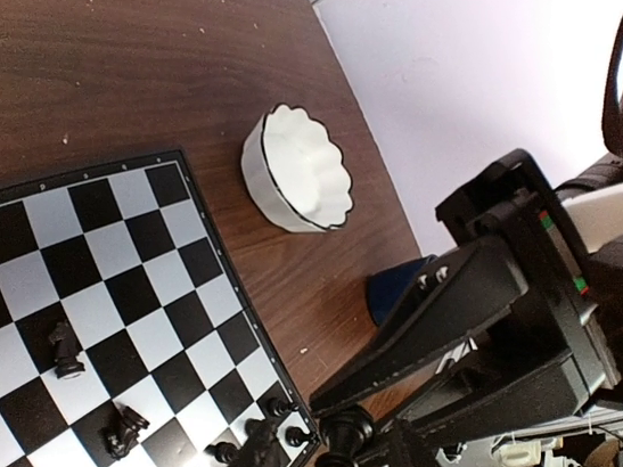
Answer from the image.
Operator: The spot at [505, 284] — depth?
Robot: 10.0 cm
Operator: From the camera, how far is the spot at [230, 394]?
Robot: 25.6 cm
Operator: The spot at [230, 394] to the spot at [490, 235], how far?
Robot: 22.0 cm
